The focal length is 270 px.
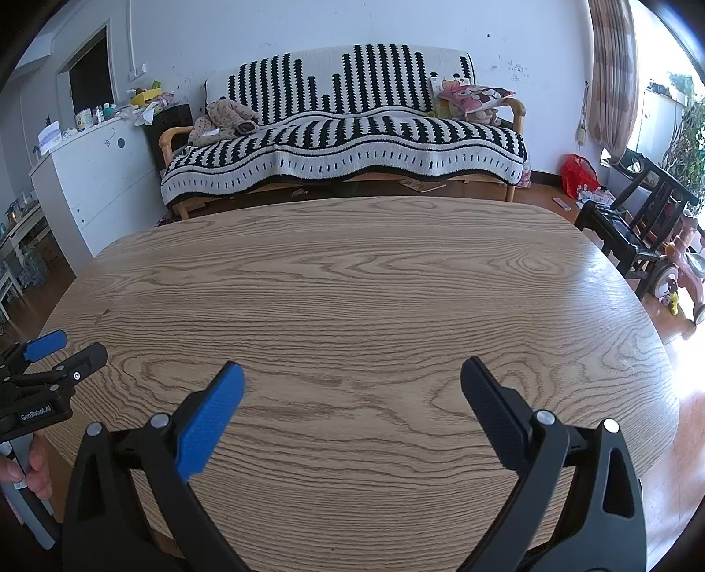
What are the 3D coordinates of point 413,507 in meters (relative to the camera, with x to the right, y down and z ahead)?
(0.043, 0.158, 0.143)

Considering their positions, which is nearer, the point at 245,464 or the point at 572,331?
the point at 245,464

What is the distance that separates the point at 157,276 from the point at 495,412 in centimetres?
48.4

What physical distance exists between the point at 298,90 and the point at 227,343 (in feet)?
4.891

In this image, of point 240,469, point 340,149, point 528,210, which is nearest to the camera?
point 240,469

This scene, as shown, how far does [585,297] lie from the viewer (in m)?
0.270

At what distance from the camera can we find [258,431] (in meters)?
0.195

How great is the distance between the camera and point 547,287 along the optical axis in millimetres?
291

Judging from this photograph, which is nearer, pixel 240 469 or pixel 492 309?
pixel 240 469

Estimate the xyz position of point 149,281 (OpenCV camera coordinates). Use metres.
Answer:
(-0.345, -0.012, 0.361)

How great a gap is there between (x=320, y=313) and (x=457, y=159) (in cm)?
95.0

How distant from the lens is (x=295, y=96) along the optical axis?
119.7 cm

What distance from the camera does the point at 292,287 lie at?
32.4cm

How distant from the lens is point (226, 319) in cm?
29.1

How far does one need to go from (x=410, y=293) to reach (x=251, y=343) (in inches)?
7.19

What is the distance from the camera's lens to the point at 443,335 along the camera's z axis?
257 millimetres

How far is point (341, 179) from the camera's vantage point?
101.2 cm

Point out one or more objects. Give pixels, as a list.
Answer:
- red bag (580,174)
